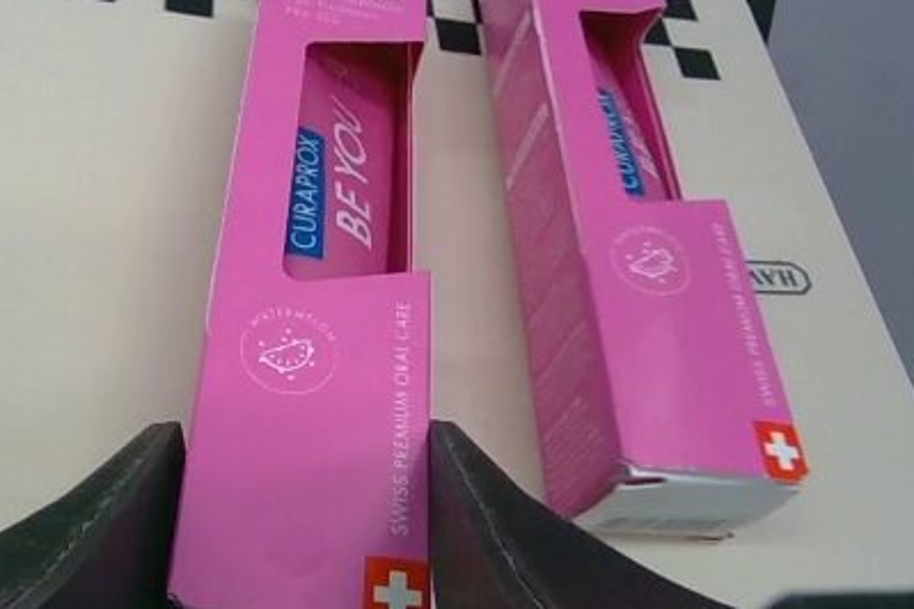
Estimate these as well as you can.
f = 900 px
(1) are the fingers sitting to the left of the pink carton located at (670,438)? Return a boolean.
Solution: True
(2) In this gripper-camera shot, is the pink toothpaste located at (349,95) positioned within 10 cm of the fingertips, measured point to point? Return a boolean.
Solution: True
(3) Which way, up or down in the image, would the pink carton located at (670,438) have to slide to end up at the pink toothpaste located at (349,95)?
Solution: up
